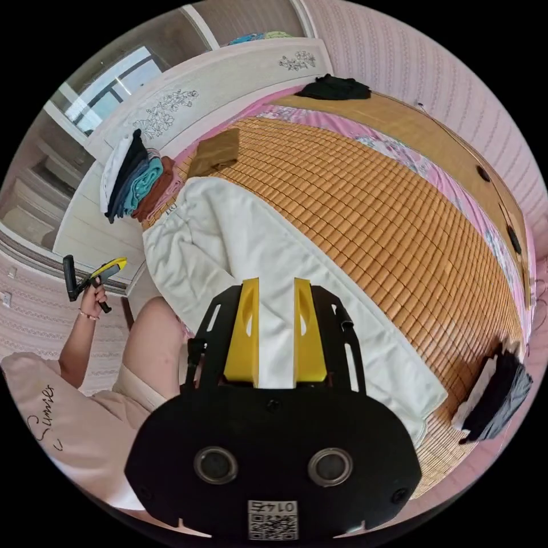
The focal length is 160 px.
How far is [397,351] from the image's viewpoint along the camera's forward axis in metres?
0.250

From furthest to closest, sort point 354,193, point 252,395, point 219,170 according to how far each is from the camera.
point 219,170
point 354,193
point 252,395

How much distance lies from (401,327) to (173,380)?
59.6 cm

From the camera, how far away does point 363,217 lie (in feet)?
1.134

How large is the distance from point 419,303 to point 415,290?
3.1 centimetres

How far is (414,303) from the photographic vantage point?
270 millimetres

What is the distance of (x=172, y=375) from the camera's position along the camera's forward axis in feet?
1.177

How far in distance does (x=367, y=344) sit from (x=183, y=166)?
963 millimetres

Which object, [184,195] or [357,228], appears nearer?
[357,228]

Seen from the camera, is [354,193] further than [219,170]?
No

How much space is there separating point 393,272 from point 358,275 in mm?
84

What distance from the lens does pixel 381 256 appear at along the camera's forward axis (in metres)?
0.314

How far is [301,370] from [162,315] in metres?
0.479

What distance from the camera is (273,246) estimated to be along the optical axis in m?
0.371

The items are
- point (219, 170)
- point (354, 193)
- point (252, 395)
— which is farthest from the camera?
point (219, 170)

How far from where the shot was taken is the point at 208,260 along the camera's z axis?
0.396 meters

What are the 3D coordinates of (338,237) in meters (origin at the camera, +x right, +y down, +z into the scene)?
(0.147, -0.099, 0.349)

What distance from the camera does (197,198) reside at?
46.2 cm

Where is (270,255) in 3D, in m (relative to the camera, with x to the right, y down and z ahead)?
(-0.012, -0.056, 0.367)

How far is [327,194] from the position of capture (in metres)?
0.383

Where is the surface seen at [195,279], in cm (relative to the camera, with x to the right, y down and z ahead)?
(-20.8, 0.1, 38.9)

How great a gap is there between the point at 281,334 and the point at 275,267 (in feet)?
0.478
